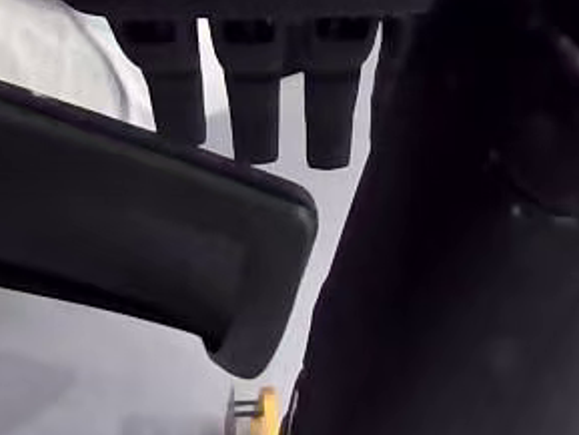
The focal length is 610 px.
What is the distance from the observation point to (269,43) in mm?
153

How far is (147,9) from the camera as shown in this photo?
0.083 meters

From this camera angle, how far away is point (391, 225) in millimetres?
62

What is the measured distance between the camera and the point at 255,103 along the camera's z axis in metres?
0.178

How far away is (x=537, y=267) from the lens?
0.053 meters

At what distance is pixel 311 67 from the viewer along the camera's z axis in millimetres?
155

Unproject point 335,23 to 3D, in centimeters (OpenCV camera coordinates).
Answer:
(1.1, -4.4, 13.6)

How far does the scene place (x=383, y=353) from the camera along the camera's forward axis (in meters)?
0.067

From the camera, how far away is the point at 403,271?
0.202 feet

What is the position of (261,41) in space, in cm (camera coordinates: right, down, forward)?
(-0.7, -4.4, 15.2)

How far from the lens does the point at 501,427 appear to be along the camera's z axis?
0.065m

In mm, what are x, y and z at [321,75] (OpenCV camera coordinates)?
(8, -36, 154)

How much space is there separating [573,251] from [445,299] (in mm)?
13
